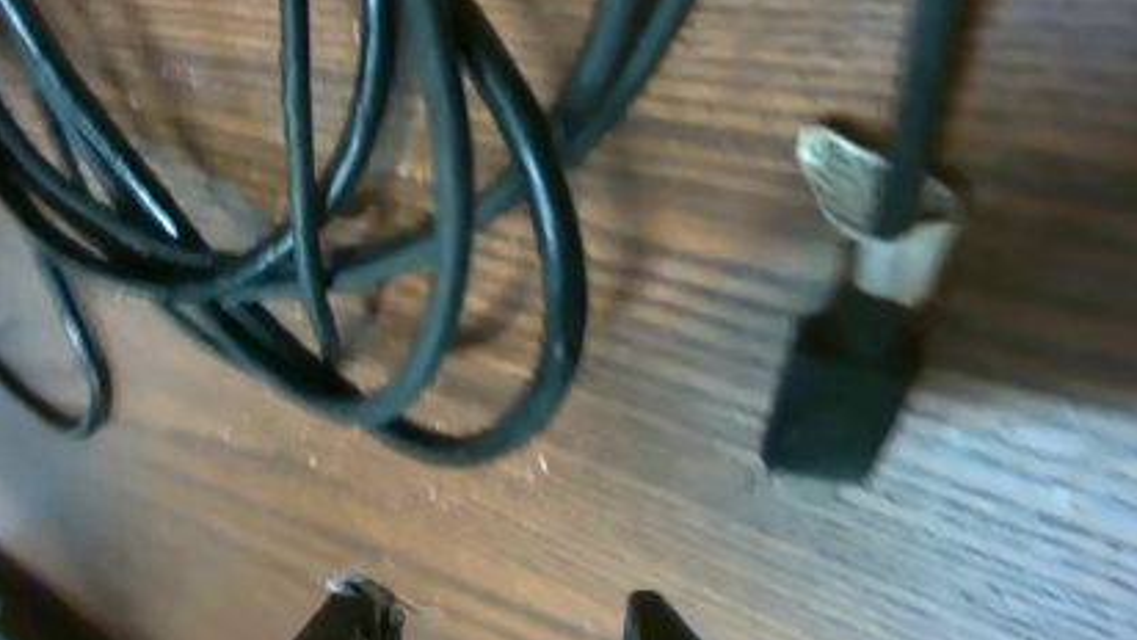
What's the grasp width for the black plug at (x=848, y=376)?
A. 12 millimetres
B. 42 millimetres
C. 23 millimetres
Answer:
A
